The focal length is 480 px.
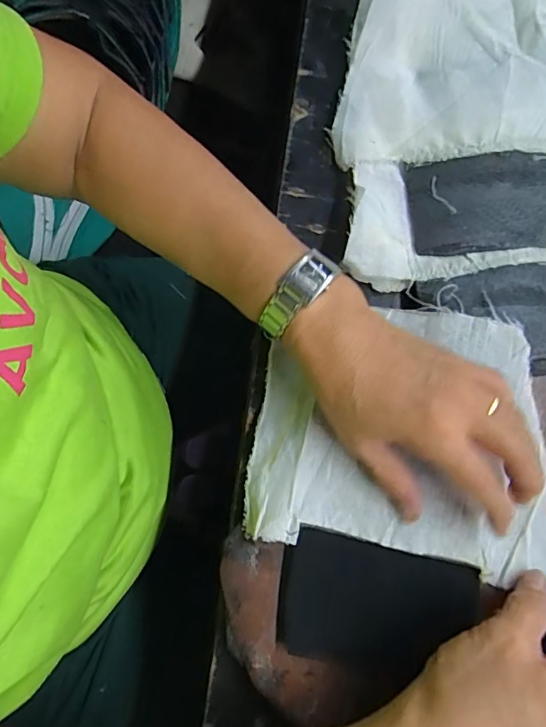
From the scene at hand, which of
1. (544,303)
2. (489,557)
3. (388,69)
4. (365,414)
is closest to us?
(365,414)

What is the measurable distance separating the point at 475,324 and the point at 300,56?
0.257 meters

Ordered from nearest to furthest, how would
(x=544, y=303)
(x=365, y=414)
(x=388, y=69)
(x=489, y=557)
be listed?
(x=365, y=414) < (x=489, y=557) < (x=544, y=303) < (x=388, y=69)

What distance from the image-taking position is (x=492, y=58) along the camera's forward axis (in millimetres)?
366

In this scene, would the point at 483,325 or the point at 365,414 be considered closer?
the point at 365,414

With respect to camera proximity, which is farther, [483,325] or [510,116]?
[510,116]

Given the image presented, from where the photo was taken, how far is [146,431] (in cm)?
36.4

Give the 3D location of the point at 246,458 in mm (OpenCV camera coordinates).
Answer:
(-19, 64, 319)

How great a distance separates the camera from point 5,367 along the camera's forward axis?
216 mm

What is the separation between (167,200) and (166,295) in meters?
0.165

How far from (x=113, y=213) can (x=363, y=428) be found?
21.1cm

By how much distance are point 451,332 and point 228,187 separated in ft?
0.558

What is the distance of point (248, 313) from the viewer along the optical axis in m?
0.298

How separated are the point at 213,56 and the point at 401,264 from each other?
0.476m

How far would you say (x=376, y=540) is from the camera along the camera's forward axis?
296 mm

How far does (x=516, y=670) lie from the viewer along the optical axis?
0.229 metres

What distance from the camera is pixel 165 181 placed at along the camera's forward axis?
287 millimetres

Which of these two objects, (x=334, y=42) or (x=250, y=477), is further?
(x=334, y=42)

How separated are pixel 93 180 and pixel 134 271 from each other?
154 mm

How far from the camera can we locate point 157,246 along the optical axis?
31.5cm

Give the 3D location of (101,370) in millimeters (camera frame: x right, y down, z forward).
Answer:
(-124, 6, 340)

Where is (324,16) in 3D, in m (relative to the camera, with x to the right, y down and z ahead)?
(0.041, -0.284, 0.401)

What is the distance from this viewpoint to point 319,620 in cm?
27.6
